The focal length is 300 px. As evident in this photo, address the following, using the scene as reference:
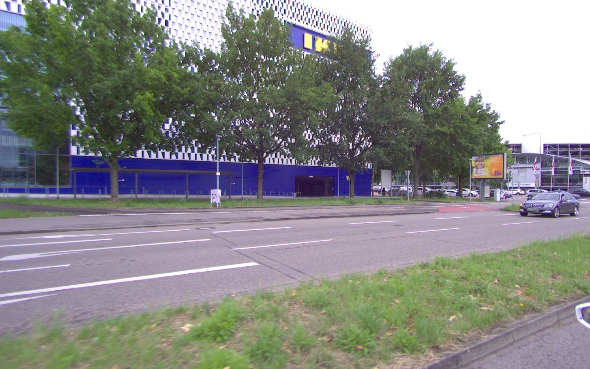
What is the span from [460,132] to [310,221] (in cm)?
3285

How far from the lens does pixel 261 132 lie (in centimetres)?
2363

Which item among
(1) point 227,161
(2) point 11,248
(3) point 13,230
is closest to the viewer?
(2) point 11,248

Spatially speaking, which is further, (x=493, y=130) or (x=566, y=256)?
(x=493, y=130)

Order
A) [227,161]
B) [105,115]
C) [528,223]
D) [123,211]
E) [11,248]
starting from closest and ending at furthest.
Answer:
[11,248], [528,223], [123,211], [105,115], [227,161]

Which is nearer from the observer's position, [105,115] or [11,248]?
[11,248]

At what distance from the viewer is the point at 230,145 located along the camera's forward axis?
25157mm

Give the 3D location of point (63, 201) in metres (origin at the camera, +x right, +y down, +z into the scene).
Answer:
(-15.11, 0.92, 19.54)

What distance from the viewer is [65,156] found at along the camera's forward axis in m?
36.6

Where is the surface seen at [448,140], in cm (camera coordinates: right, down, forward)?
(1868, -546, 3736)

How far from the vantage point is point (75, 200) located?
68.1 ft

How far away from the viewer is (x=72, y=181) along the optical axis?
2980 centimetres

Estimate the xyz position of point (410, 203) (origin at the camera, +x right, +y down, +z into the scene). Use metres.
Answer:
(9.97, 1.44, 26.58)

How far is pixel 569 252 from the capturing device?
593cm

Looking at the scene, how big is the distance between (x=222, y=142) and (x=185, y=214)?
30.3 ft

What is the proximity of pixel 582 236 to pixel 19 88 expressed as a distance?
2435cm

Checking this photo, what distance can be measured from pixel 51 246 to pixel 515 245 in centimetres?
1068

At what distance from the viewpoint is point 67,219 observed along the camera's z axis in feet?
41.4

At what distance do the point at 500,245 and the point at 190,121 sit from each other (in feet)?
68.6

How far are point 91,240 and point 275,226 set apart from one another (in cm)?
570

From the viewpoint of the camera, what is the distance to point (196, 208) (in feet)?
59.1

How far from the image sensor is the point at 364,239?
824 centimetres

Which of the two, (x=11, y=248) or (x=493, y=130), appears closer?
(x=11, y=248)
